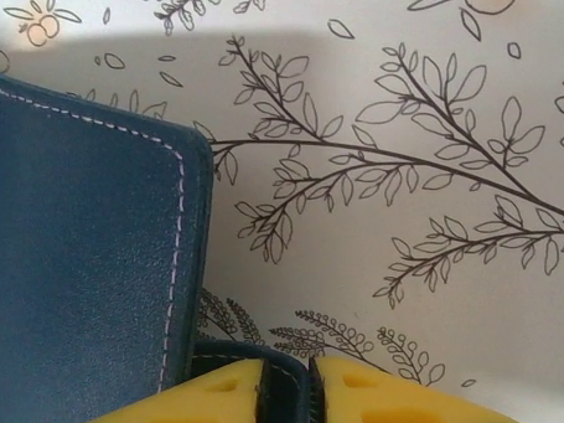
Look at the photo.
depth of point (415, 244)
99mm.
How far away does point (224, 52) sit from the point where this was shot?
100mm.
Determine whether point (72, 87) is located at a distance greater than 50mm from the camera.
Yes.
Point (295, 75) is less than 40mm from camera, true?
No.
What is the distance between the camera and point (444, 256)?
99mm.
